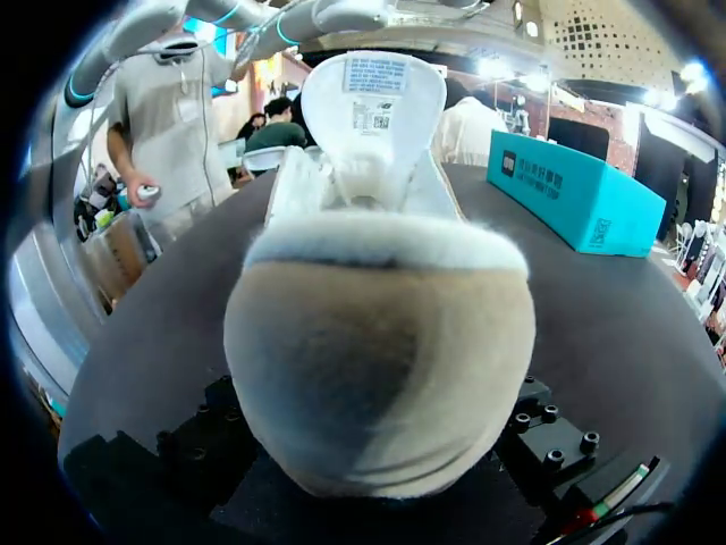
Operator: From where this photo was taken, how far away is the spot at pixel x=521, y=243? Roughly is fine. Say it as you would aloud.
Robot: Eleven inches.
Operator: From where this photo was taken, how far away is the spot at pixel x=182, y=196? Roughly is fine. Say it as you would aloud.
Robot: Twenty-one inches.
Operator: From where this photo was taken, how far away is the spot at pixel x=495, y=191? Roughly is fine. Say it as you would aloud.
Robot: Eighteen inches.
